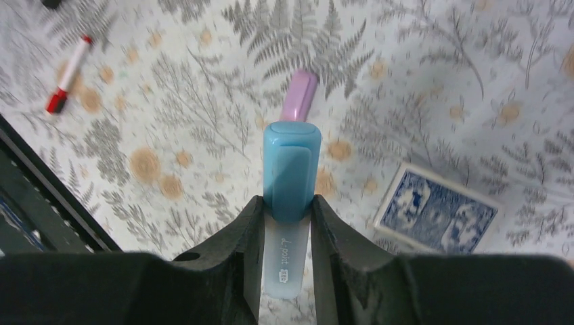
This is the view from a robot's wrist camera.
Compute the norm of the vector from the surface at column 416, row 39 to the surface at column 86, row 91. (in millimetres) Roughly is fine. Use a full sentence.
As the crow flies, the surface at column 416, row 39 to the surface at column 86, row 91 is 372 mm.
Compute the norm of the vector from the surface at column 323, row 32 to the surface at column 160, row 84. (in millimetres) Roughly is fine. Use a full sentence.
As the crow flies, the surface at column 323, row 32 to the surface at column 160, row 84 is 187 mm.
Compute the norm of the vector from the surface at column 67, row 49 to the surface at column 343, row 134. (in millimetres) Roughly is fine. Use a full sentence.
As the crow flies, the surface at column 67, row 49 to the surface at column 343, row 134 is 348 mm.
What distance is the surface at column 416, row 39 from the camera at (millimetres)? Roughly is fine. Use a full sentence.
The surface at column 416, row 39 is at a depth of 257 mm.
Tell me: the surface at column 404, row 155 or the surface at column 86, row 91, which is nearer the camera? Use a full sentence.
For the surface at column 404, row 155 versus the surface at column 86, row 91, closer to the camera is the surface at column 404, row 155.
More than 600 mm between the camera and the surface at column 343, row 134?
no
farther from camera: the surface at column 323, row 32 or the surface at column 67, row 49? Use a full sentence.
Depth comparison of the surface at column 323, row 32 and the surface at column 67, row 49: the farther is the surface at column 67, row 49.
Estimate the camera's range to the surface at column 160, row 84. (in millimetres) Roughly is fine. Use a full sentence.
The surface at column 160, row 84 is at a depth of 326 mm.
